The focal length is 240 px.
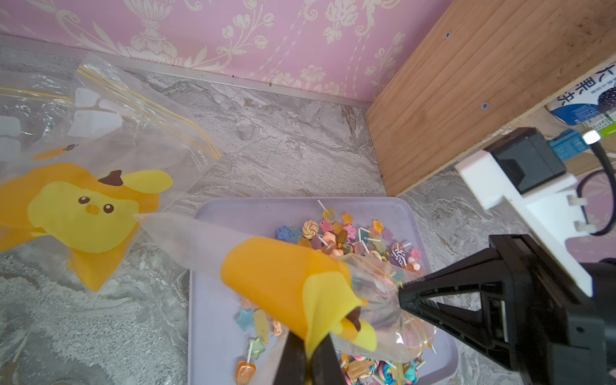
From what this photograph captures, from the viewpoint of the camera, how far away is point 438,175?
1.833 feet

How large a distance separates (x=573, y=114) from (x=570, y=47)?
187 millimetres

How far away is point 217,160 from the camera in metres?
0.366

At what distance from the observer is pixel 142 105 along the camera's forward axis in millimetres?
284

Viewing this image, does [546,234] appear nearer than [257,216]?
Yes

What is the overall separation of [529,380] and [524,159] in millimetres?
120

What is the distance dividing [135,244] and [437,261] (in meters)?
0.479

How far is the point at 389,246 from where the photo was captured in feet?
1.370

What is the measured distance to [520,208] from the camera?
0.144 meters

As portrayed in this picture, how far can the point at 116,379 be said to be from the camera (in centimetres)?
23.6

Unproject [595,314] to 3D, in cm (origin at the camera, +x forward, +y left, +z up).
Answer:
(11.7, -14.0, -5.6)

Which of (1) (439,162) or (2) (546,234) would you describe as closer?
(2) (546,234)

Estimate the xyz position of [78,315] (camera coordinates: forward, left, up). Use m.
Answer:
(0.244, 0.229, -0.115)

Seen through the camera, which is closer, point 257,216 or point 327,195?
point 257,216

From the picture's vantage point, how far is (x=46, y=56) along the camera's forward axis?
0.332 metres

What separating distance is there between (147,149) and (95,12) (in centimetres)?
24.1

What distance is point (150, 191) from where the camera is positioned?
0.249m

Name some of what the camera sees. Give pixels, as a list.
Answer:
- ziploc bag (283, 276)
